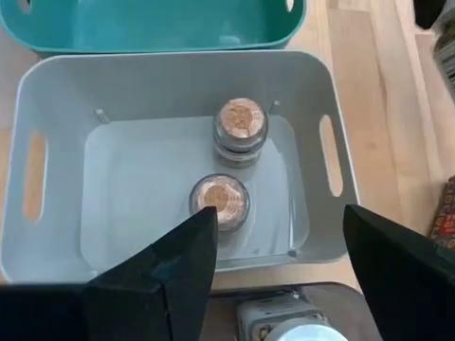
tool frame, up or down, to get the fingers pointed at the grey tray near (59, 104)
up
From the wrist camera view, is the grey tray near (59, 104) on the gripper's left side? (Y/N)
Y
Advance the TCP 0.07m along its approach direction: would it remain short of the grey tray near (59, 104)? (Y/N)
Y
